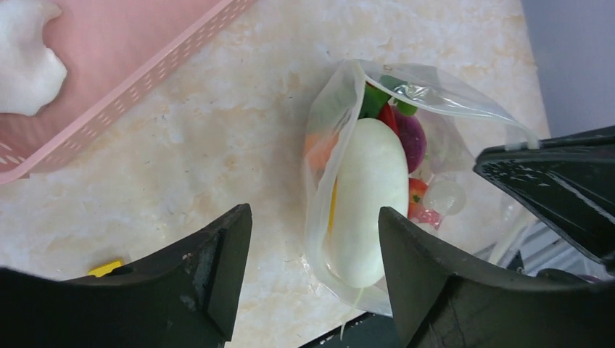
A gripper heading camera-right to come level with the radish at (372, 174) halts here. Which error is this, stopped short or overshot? stopped short
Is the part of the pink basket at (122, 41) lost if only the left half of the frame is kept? no
